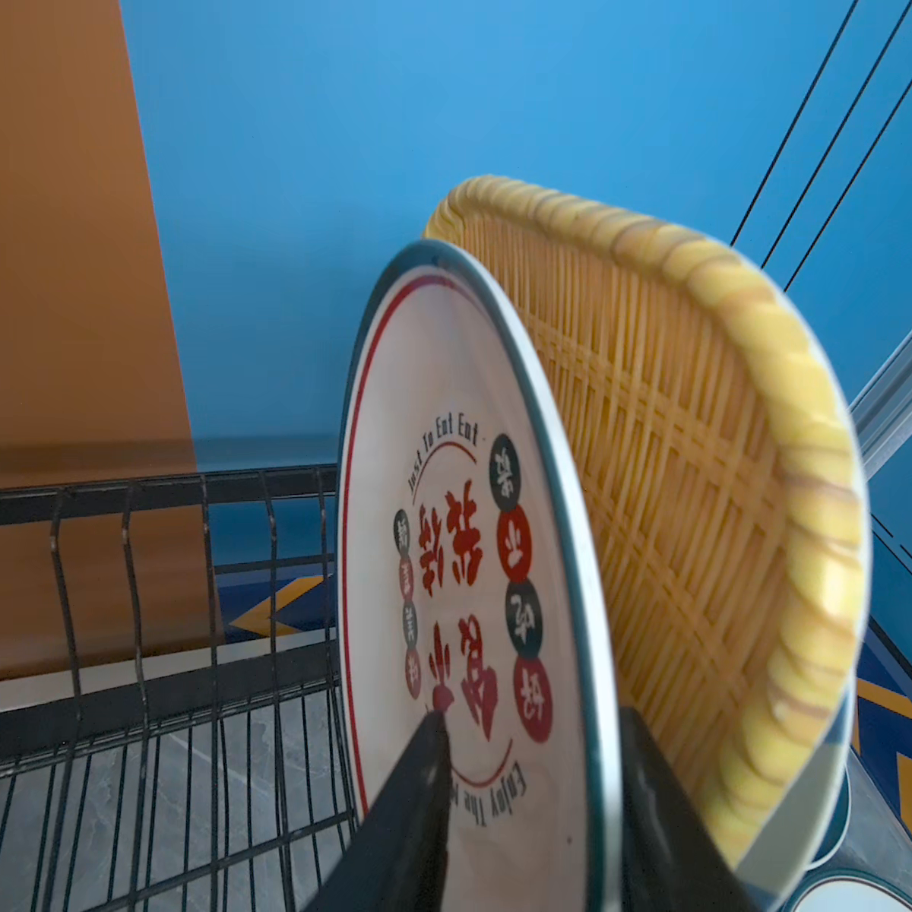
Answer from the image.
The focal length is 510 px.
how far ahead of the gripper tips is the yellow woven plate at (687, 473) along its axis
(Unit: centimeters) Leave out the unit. 2.9
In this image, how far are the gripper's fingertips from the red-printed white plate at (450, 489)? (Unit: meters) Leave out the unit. 0.074
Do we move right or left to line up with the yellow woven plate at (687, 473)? right
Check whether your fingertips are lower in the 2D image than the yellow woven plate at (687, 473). yes
